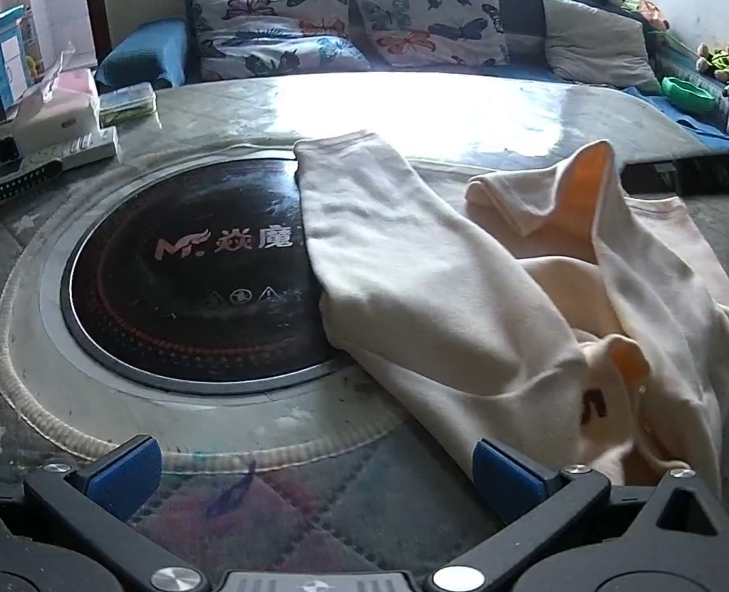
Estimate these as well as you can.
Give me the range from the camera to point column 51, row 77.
375 mm.

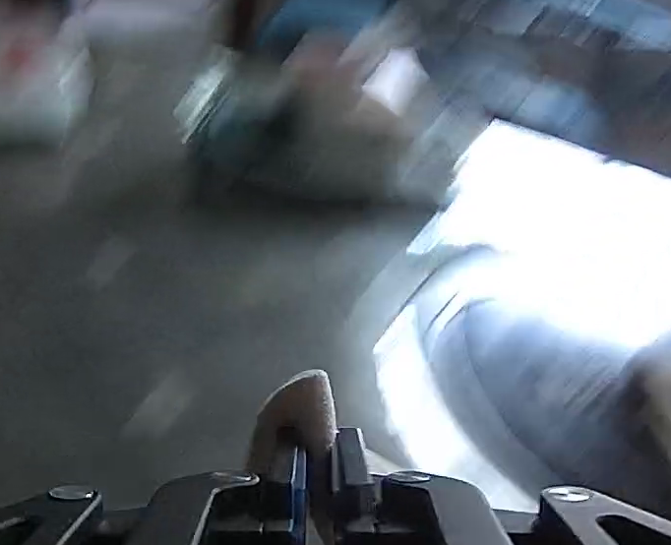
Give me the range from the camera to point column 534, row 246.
510 mm.

